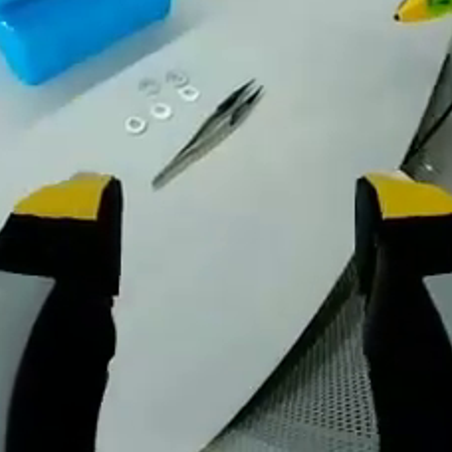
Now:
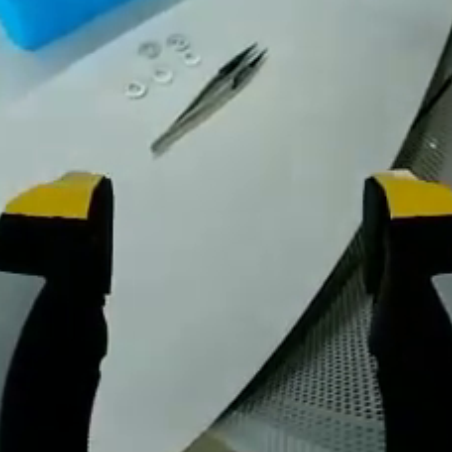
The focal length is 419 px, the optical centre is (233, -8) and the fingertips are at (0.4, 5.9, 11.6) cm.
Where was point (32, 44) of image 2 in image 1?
[35, 79]
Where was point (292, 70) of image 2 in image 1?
[287, 106]
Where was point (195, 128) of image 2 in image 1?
[194, 163]
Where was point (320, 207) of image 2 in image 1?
[314, 238]
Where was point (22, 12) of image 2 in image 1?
[26, 47]
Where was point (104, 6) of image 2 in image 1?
[104, 42]
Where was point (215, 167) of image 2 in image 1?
[213, 201]
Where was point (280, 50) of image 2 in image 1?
[276, 86]
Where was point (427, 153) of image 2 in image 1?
[421, 173]
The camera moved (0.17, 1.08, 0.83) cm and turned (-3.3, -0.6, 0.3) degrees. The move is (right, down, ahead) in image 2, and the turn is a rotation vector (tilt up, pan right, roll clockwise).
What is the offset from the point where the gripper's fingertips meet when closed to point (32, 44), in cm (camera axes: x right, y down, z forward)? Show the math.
Match in image 1: (35, 79)
Lens distortion: too large to triangulate
Estimated depth ~ 26.9 cm
Right of the camera ~ -14.2 cm
Down from the camera ~ 3.7 cm
Offset = (right, down, depth) - fingertips = (-14.2, 3.7, 26.9) - (0.4, 5.9, 11.6) = (-14.6, -2.2, 15.3) cm
Would the fingertips close on that exact spot? no
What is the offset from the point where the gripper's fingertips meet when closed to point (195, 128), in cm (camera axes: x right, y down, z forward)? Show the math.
Match in image 1: (194, 163)
Lens distortion: too large to triangulate
Estimated depth ~ 24.7 cm
Right of the camera ~ -2.4 cm
Down from the camera ~ 8.3 cm
Offset = (right, down, depth) - fingertips = (-2.4, 8.3, 24.7) - (0.4, 5.9, 11.6) = (-2.8, 2.4, 13.1) cm
Would the fingertips close on that exact spot? no
